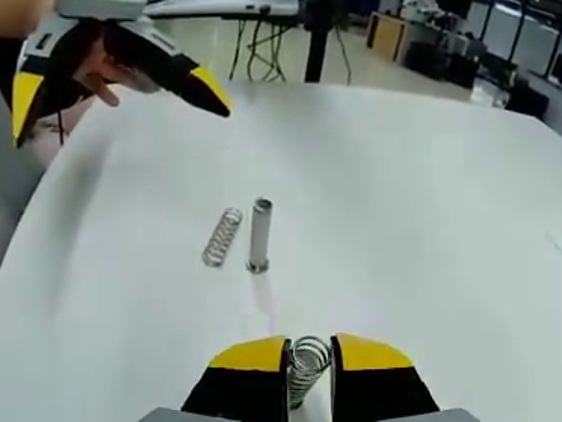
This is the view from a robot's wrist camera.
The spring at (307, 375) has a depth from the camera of twelve centimetres.
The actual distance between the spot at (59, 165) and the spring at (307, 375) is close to thirty-three centimetres.
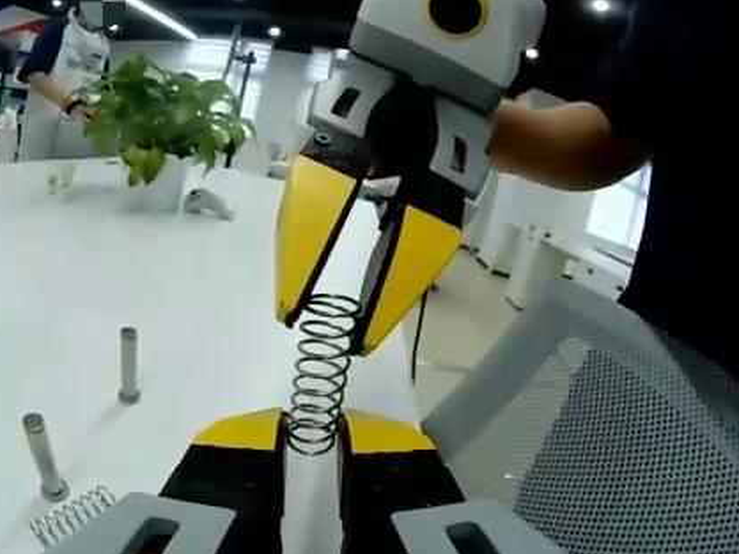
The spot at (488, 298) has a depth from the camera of three hundred eighty-nine centimetres.
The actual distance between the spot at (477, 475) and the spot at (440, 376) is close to one hundred ninety-seven centimetres.
